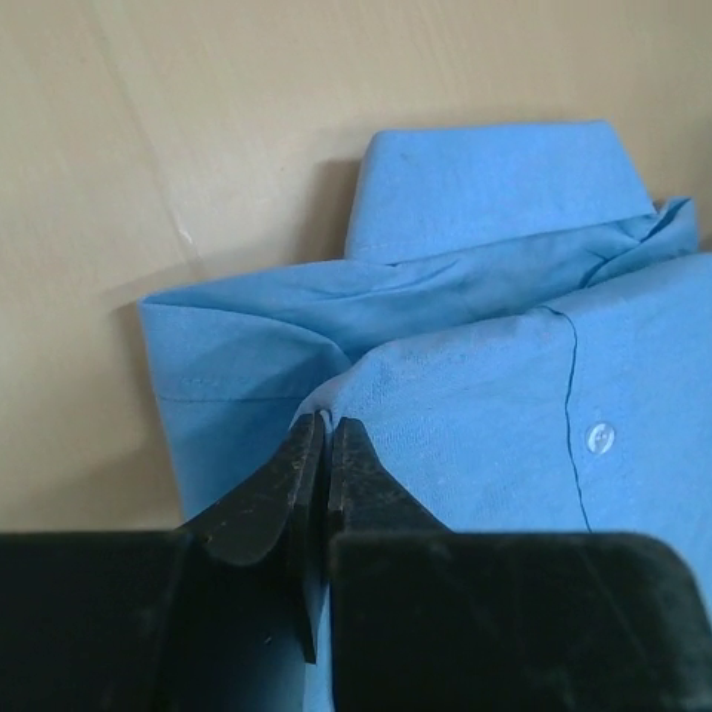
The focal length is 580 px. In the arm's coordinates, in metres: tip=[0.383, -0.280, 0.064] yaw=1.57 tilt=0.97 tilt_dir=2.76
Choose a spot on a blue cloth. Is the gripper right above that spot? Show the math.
Blue cloth: at (555, 370)
Where the gripper would land: (282, 415)
Error right in the picture ≈ 0.092 m
Error up in the picture ≈ 0.012 m
Picture right, in the arm's axes = (cos(yaw), sin(yaw)) = (cos(1.57), sin(1.57)) = (0.001, 1.000)
Picture up, in the arm's axes = (-sin(yaw), cos(yaw)) = (-1.000, 0.001)
Move = error right × picture right + error up × picture up = 0.092 × (0.001, 1.000) + 0.012 × (-1.000, 0.001) = (-0.012, 0.092) m
New position = tip + move = (0.383, -0.280) + (-0.012, 0.092) = (0.371, -0.188) m
Distance to move = √((-0.012)² + 0.092²) = 0.093 m
Lined up (within 0.02 m)? 0.093 ≥ 0.02, so no
